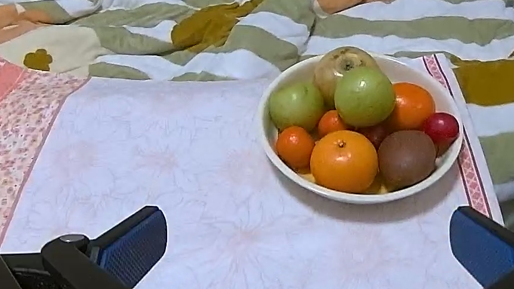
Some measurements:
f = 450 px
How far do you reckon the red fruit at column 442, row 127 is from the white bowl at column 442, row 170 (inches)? Somewhere around 1.8 in.
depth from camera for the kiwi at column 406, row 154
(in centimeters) 37.6 cm or so.
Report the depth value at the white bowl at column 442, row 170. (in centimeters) 37.3 cm, roughly.
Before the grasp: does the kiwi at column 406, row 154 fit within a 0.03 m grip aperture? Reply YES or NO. NO
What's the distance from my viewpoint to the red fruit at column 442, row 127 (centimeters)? Around 40.0 cm.
